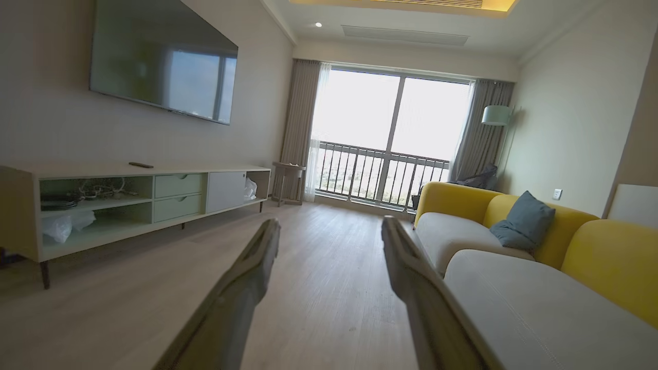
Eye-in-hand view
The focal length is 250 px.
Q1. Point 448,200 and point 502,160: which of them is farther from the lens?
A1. Point 502,160

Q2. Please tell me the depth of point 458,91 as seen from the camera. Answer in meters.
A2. ~3.17 m

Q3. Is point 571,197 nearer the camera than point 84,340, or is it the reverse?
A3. Point 84,340

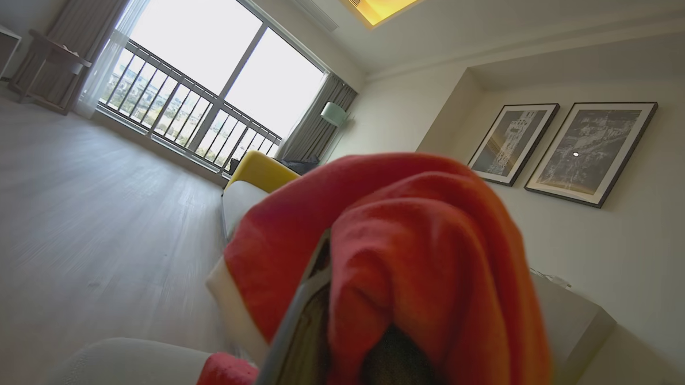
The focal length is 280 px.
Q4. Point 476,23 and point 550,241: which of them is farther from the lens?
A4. Point 476,23

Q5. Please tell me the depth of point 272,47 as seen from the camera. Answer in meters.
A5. ~3.23 m

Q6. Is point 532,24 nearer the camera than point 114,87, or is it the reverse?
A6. Point 532,24

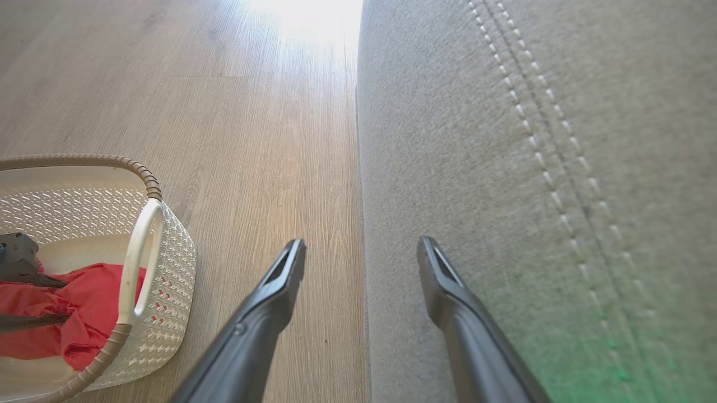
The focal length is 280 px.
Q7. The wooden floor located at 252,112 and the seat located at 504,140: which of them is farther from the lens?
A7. The wooden floor

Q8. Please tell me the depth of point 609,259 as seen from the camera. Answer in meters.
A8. ~0.07 m

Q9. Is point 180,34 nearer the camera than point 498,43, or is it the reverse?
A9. Point 498,43

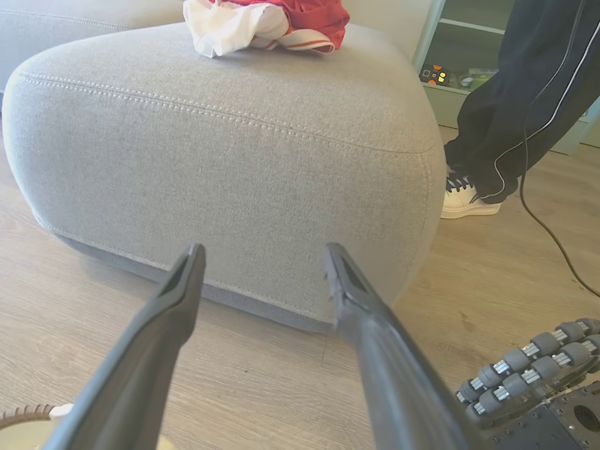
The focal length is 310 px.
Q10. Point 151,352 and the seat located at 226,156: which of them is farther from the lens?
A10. The seat located at 226,156

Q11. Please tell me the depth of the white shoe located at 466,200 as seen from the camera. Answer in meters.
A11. ~0.88 m

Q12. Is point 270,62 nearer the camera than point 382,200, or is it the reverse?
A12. Point 382,200

